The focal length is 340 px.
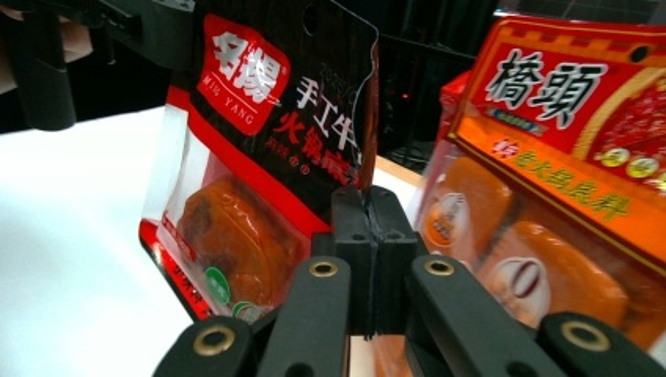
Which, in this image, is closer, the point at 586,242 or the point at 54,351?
the point at 586,242

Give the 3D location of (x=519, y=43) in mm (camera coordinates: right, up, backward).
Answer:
(114, 89, -207)

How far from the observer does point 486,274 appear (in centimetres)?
17.6

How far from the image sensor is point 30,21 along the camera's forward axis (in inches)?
5.60

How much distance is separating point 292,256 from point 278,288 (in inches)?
0.70

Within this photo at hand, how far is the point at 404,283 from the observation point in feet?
0.254

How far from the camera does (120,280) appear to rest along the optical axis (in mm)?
303

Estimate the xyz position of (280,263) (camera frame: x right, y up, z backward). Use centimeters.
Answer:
(-2.1, -3.0, -13.9)

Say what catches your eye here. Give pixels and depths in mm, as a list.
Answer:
- black-and-red pouch (259,157): 133 mm

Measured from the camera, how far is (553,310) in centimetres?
13.8

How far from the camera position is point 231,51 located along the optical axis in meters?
0.122

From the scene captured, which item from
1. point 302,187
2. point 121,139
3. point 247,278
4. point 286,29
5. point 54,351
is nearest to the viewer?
point 286,29

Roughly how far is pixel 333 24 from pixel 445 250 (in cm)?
16.0

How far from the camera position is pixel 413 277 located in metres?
0.069

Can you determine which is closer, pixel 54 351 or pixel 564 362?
pixel 564 362

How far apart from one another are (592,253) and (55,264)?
0.398 meters

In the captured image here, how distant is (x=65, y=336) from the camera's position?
10.00 inches

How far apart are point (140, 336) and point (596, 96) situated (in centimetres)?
33.1
